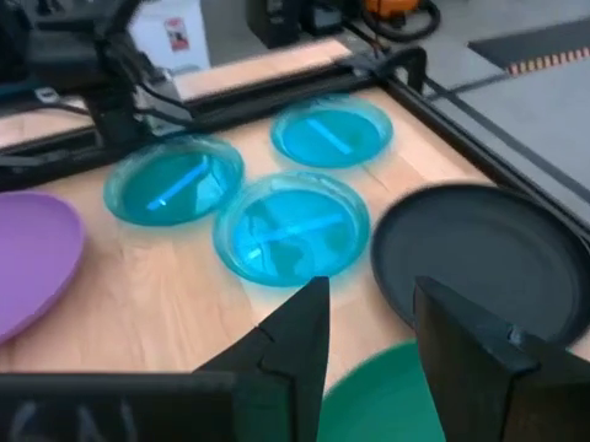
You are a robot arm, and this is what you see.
Out of the black plate at column 486, row 260 and point column 332, row 59, the one further from the camera is point column 332, row 59.
The 3D distance between the black plate at column 486, row 260 and point column 332, row 59 comes to 41.4 centimetres.
The straight-line distance between point column 204, row 322 and point column 498, row 38 is 296.9 centimetres.
The real-world distance between point column 255, row 257 and point column 122, row 118 is approximately 24.1 centimetres.
The photo places point column 204, row 322 at a depth of 34.7 centimetres.
Depth-wise, of point column 122, row 118 and point column 255, row 257, the nearer is point column 255, row 257.
